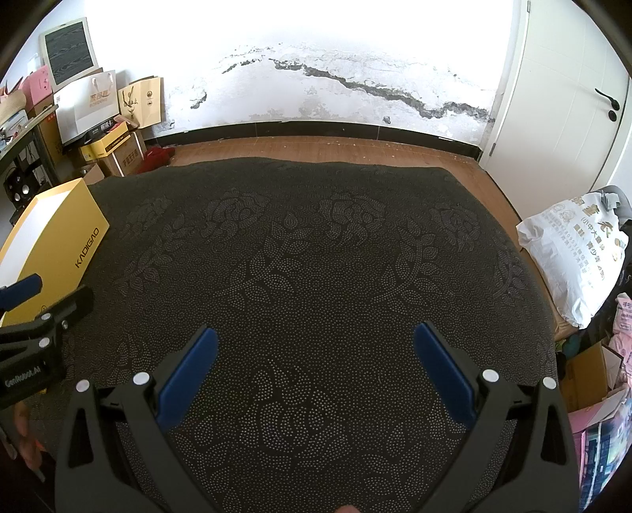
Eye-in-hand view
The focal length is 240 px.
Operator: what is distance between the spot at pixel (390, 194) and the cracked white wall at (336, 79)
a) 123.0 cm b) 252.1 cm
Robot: a
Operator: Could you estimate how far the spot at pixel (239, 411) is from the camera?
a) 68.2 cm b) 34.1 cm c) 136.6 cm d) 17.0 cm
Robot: d
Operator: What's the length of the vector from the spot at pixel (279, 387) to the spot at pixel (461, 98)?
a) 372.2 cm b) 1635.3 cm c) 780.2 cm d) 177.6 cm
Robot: d
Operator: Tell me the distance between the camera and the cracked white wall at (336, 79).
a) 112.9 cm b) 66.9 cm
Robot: a
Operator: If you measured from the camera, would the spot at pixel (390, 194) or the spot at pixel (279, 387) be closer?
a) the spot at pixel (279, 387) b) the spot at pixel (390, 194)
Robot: a
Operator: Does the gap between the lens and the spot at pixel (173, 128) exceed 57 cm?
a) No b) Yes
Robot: b
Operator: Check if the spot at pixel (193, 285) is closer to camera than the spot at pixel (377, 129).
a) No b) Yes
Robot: b
